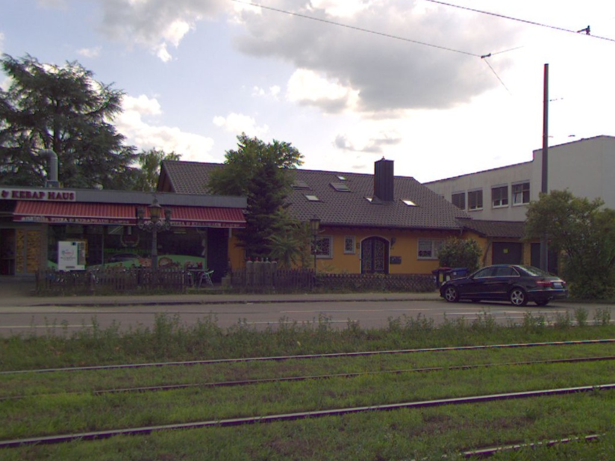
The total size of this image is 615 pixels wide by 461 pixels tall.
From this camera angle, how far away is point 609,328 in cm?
1182

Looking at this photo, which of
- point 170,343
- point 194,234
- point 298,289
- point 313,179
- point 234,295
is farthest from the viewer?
point 313,179

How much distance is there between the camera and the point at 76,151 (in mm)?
50191

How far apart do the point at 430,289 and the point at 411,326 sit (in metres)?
15.5

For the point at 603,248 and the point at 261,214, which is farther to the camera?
the point at 261,214

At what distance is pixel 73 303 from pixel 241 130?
14.0 metres

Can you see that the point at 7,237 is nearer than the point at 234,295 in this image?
No

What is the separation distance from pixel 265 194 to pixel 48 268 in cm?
1024

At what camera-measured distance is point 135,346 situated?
8.71m

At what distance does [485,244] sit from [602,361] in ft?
89.0

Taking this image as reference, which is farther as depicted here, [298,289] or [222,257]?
[222,257]

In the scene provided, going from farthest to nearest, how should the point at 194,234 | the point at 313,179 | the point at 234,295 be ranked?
the point at 313,179
the point at 194,234
the point at 234,295

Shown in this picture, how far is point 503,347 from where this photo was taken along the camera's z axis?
9533mm

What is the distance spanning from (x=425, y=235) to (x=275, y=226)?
466 inches

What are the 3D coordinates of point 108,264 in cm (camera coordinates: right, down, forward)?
(-758, 126, 2281)

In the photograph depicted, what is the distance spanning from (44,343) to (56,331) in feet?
7.69

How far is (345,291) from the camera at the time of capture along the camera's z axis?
2392 cm

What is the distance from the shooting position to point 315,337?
9.67 metres

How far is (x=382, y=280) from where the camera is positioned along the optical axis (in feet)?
88.3

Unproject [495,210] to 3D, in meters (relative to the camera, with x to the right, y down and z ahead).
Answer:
(15.16, -1.52, 47.41)

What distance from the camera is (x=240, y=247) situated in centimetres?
3251

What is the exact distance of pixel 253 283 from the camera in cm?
2454

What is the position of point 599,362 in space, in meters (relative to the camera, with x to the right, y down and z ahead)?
(4.07, 1.77, 8.08)
